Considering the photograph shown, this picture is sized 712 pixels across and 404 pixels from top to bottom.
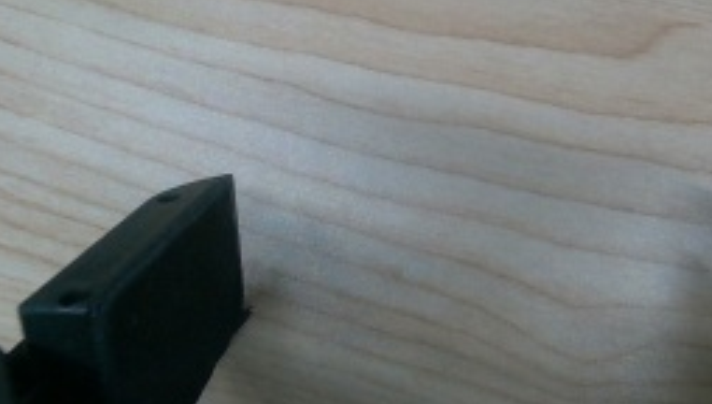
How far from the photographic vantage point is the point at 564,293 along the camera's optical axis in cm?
9.9

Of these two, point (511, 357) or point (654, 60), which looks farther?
point (654, 60)

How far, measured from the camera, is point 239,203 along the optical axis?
113 millimetres

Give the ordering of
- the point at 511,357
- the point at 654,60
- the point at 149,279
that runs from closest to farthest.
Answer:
1. the point at 149,279
2. the point at 511,357
3. the point at 654,60

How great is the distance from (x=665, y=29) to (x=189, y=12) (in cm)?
10.1

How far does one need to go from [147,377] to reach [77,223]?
0.181 ft

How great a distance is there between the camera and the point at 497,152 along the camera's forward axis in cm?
11.1

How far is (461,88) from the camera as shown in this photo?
119 mm

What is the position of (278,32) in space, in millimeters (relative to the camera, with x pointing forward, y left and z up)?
(130, 16, 36)

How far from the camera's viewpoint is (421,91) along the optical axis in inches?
4.70

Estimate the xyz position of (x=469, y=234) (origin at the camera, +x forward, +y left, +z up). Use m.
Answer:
(0.105, -0.020, -0.006)

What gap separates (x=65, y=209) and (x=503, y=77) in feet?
0.280

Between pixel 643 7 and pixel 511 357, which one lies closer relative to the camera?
pixel 511 357

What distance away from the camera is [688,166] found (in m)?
0.106

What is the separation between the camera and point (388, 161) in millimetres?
113

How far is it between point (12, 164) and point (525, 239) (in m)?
0.096

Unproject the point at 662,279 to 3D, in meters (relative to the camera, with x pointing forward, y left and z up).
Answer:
(0.098, -0.052, -0.013)

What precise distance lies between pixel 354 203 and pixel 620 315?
0.162 ft

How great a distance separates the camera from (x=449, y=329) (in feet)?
0.323

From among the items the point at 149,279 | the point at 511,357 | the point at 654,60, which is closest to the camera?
the point at 149,279

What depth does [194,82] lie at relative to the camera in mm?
126

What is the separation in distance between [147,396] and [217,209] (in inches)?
1.02

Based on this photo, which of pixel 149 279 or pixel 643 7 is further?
pixel 643 7
